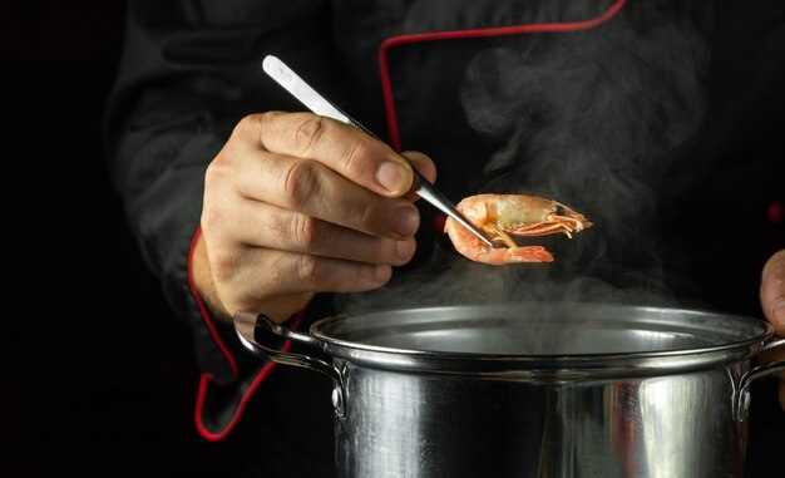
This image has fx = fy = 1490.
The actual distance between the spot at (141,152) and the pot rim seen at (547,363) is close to 0.429 m.
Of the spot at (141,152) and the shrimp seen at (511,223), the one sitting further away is the spot at (141,152).
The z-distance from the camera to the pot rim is 0.576 m.
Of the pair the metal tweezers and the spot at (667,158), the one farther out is the spot at (667,158).
